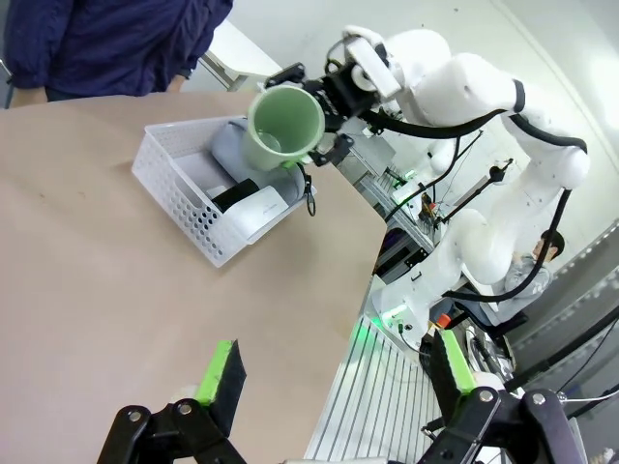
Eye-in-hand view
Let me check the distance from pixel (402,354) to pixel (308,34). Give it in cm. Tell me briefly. Going straight from pixel (402,354) to pixel (308,34) covers 280.2 cm.
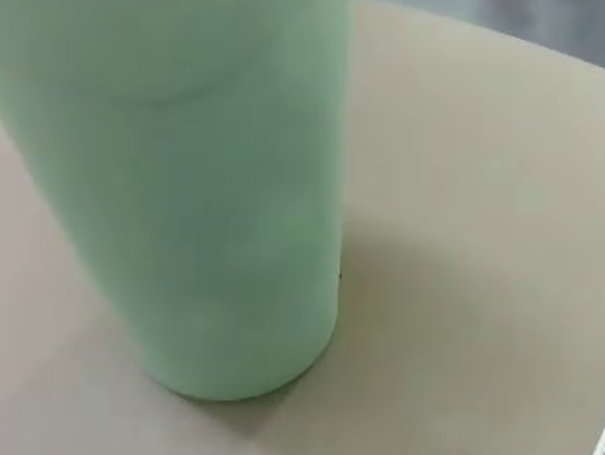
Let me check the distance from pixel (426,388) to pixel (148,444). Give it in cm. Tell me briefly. Going straight from pixel (426,388) to pixel (148,444) covers 8.0 cm.
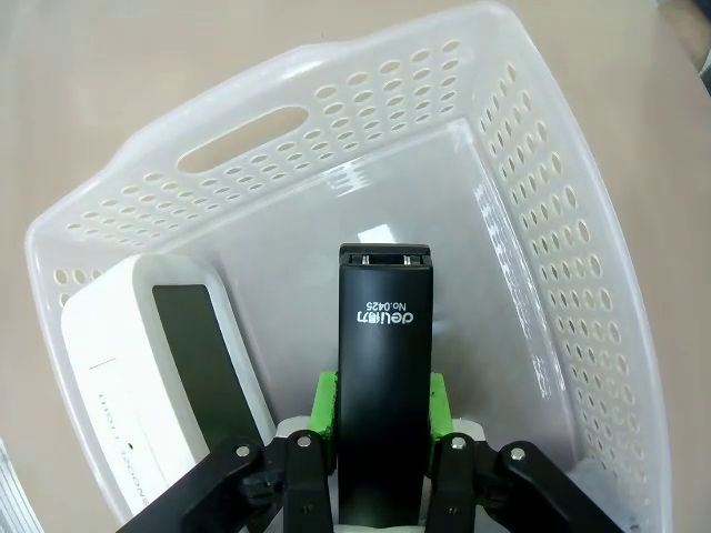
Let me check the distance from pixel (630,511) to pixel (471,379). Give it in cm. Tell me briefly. Going straight from pixel (630,511) to pixel (471,379) covers 10.2 cm.
